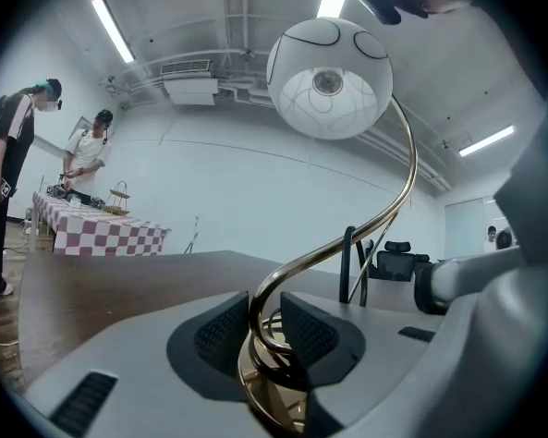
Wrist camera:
Distance of the point at (278, 188) from camera < 0.9 meters?
No.
I need to know if the point at (205, 115) is closer than 3 meters to the camera.
Yes.
What depth does the camera see the curved brass stem seen at (325, 253) at? Use a full sentence.
Seen from the camera, the curved brass stem seen at (325, 253) lies at a depth of 0.10 meters.
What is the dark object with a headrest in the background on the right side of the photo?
It is an office chair.
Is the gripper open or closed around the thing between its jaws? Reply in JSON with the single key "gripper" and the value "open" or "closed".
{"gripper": "closed"}
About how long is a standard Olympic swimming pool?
A standard Olympic swimming pool is 50 metres long.
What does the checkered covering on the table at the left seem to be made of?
Fabric or cloth
Need to know if the point at (343, 209) is further from the camera than the point at (207, 235).
Yes.
